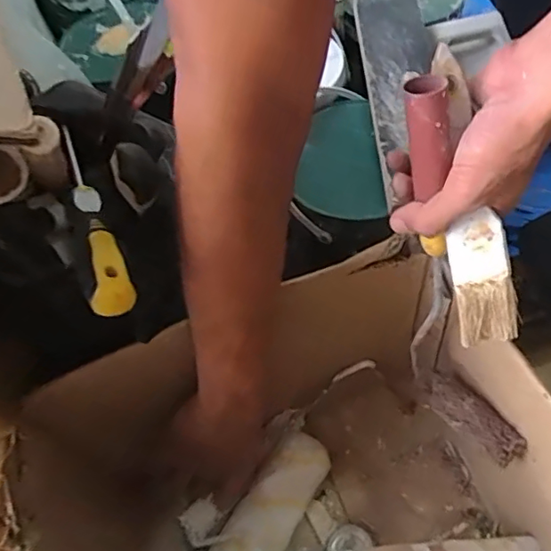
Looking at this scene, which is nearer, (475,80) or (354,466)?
(475,80)

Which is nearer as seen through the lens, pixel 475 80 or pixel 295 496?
pixel 475 80

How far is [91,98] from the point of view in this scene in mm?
481

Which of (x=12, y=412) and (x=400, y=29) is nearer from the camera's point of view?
(x=12, y=412)

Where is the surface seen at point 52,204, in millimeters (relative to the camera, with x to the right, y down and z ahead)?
(-146, -47, 389)

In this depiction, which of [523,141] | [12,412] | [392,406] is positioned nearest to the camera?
[523,141]

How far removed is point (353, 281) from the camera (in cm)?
47.3

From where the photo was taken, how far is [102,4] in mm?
802

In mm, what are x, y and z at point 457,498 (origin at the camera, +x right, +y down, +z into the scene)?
(193, 235, 566)

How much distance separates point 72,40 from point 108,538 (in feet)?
1.954

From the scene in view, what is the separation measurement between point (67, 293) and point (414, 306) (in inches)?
11.50

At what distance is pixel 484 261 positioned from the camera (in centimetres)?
33.8

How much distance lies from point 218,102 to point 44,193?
16.8cm

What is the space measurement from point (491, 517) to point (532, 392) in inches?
9.21

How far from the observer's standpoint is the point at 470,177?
30.2 centimetres

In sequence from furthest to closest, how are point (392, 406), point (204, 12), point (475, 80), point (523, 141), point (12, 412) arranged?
point (392, 406)
point (12, 412)
point (475, 80)
point (523, 141)
point (204, 12)

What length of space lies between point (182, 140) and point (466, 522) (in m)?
0.482

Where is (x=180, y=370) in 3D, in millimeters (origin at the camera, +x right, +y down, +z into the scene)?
(-75, 77, 461)

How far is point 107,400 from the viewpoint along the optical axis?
45.4 centimetres

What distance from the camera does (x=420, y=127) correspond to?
1.000 ft

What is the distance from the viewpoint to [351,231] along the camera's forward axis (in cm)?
53.2

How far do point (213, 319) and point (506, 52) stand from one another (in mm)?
238

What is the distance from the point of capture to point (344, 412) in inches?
24.75
